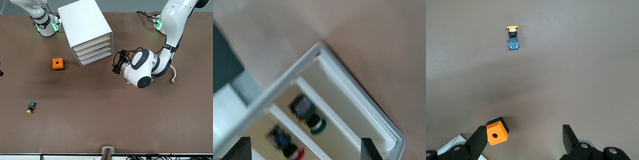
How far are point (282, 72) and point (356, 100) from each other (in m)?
0.26

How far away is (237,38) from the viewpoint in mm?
592

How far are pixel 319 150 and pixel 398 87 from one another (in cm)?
17.3

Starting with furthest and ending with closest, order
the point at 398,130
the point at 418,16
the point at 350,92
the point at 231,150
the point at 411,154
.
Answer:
the point at 411,154
the point at 398,130
the point at 350,92
the point at 418,16
the point at 231,150

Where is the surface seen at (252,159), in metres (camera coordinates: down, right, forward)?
(0.108, -0.091, 0.253)

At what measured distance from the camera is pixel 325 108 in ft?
1.09

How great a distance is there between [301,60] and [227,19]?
36.0cm

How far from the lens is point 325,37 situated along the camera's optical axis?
1.160ft

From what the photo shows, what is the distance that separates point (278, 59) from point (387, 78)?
0.31m

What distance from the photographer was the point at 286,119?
29.0cm

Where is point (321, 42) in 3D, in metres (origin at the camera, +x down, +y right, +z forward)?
(-0.074, 0.004, 0.370)

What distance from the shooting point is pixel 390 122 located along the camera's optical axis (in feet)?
1.30

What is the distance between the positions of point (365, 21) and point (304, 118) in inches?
7.80

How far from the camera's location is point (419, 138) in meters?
0.38

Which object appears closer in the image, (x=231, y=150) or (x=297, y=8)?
(x=231, y=150)

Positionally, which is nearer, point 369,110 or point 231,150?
point 231,150

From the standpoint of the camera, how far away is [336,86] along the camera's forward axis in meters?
0.39

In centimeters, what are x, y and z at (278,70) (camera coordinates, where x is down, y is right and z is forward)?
(-3.0, -12.3, 56.2)

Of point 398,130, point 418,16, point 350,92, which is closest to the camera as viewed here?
point 418,16

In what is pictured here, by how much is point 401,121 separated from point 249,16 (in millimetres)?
429

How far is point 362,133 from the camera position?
1.483ft

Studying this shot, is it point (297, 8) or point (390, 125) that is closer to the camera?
point (297, 8)

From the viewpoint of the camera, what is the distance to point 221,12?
0.54 meters
